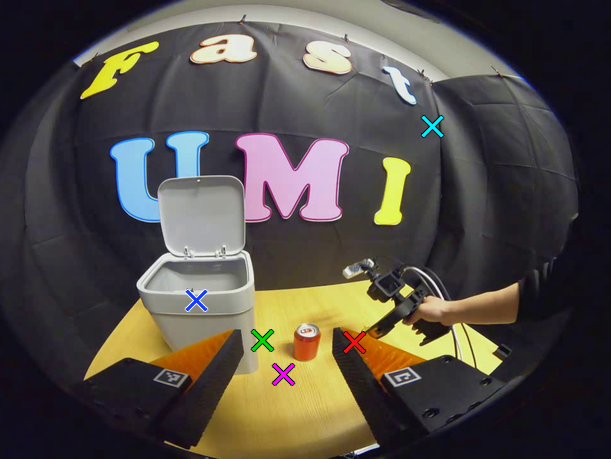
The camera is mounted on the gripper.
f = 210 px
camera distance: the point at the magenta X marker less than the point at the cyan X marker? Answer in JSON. {"answer": true}
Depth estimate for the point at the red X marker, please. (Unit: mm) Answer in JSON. {"answer_mm": 113}
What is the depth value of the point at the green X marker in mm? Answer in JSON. {"answer_mm": 479}
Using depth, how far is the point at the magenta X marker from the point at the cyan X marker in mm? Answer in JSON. {"answer_mm": 1115}
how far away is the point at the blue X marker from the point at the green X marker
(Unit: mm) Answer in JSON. {"answer_mm": 331}
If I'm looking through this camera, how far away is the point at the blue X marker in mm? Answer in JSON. {"answer_mm": 247}
